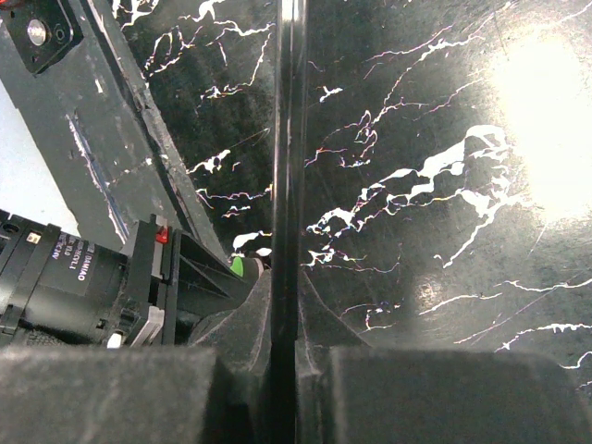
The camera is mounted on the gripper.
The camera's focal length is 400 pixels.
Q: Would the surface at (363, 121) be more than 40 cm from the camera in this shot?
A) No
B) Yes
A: A)
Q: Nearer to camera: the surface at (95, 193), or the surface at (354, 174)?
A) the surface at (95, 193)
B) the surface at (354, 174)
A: B)
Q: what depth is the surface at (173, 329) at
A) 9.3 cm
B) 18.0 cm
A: B)
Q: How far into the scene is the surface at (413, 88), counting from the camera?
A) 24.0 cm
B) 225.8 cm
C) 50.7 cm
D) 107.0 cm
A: A)
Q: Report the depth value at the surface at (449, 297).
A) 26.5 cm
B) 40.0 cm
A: A)
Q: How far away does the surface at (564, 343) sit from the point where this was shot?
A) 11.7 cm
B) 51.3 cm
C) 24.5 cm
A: C)
